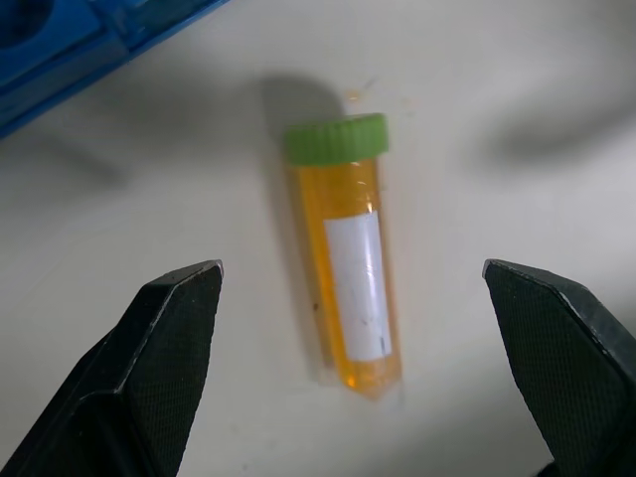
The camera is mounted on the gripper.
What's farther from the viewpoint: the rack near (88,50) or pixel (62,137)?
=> pixel (62,137)
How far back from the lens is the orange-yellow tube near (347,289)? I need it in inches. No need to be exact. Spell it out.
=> six inches
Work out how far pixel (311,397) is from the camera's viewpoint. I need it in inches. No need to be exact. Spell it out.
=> seven inches
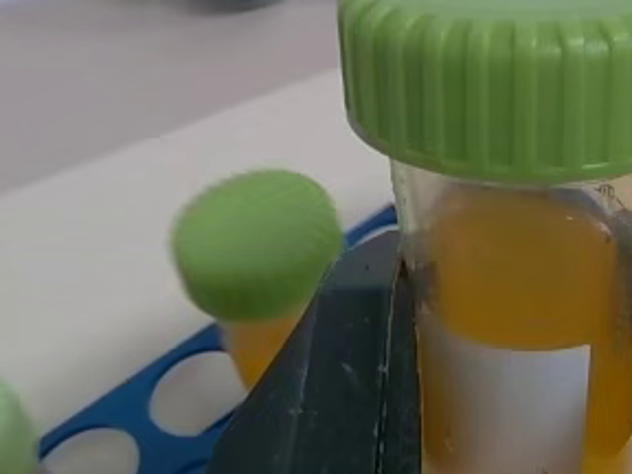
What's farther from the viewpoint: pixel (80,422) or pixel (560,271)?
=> pixel (80,422)
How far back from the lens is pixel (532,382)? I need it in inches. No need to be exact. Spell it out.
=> three inches
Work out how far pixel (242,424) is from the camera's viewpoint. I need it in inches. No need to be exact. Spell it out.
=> three inches
